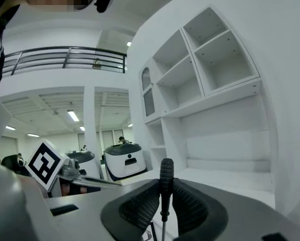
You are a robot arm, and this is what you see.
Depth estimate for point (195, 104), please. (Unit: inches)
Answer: ~21.9 inches
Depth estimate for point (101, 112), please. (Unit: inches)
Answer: ~147.9 inches
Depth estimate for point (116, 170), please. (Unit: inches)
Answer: ~45.7 inches
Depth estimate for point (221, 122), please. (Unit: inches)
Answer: ~23.4 inches
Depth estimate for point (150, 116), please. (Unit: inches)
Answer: ~38.0 inches
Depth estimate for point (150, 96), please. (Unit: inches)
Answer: ~38.6 inches
